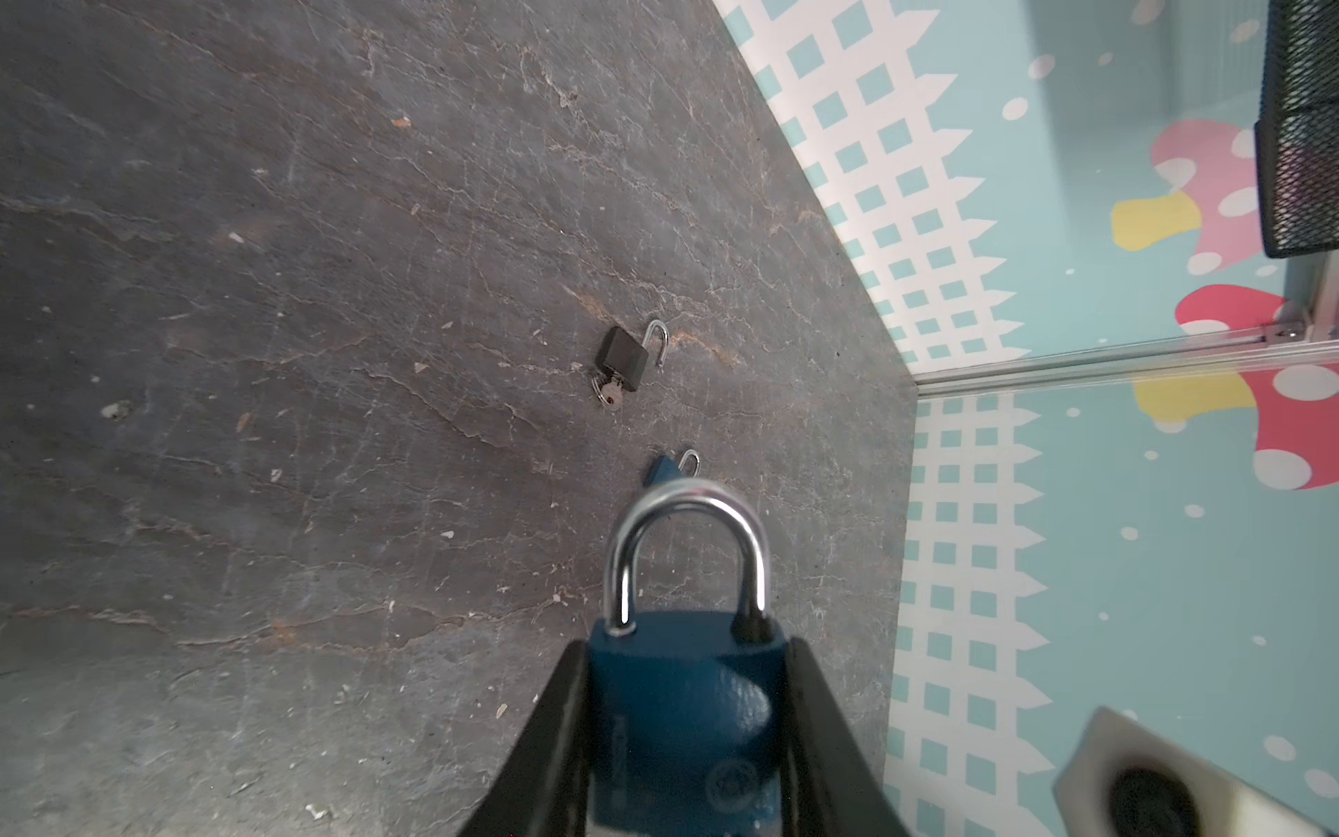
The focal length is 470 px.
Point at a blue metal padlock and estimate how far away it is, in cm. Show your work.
Position in the image: (685, 669)
Endpoints: (589, 657), (783, 657)
Apparent size = 783 - 589 = 194 px
Real size ≈ 3.4 cm
Distance from the camera = focal length * real size / apparent size = 470 * 3.4 / 194 = 8.2 cm
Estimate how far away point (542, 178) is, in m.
0.283
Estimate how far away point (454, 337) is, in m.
0.236
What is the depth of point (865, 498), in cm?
59.0
